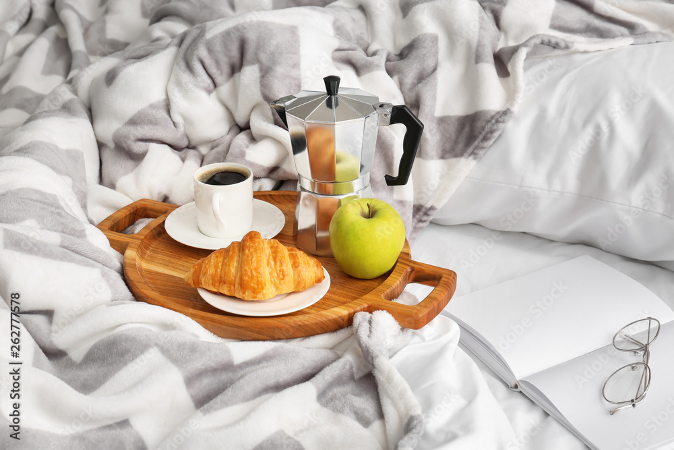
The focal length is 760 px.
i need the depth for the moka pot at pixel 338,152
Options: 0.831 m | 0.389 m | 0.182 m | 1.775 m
0.831 m

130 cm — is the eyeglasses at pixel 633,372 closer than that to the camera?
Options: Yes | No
Yes

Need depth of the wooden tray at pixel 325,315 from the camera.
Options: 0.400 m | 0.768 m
0.768 m

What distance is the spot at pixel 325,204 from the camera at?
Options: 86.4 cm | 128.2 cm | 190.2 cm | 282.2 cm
86.4 cm

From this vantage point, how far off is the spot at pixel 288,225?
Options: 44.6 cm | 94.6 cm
94.6 cm

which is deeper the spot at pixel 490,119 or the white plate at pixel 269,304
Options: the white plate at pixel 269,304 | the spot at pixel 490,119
the spot at pixel 490,119

